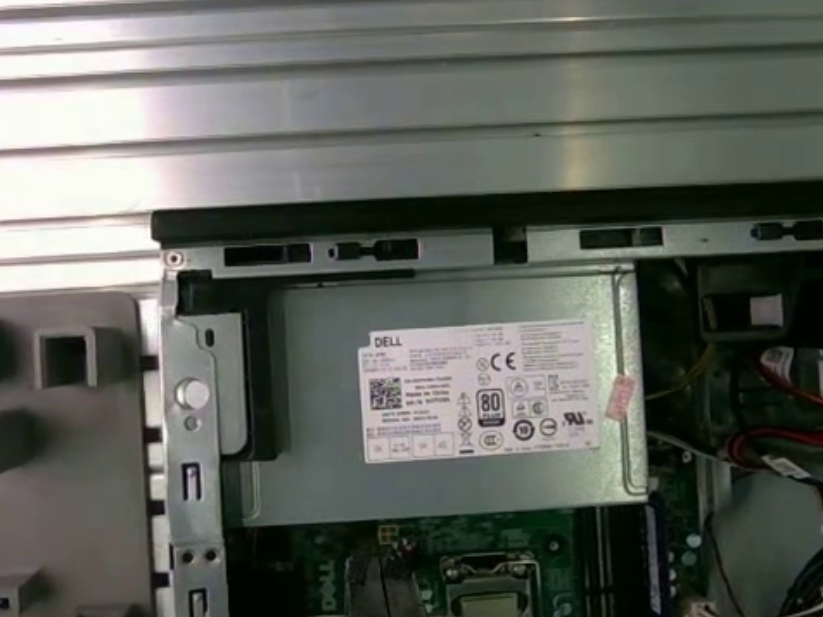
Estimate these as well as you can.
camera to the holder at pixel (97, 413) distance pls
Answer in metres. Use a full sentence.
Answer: The distance between the lens and the holder at pixel (97, 413) is 0.371 metres.
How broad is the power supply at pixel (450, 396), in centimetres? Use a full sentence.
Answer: The power supply at pixel (450, 396) measures 7.8 centimetres across.
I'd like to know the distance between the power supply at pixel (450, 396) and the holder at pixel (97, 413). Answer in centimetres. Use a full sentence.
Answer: The distance from the power supply at pixel (450, 396) to the holder at pixel (97, 413) is 22.5 centimetres.
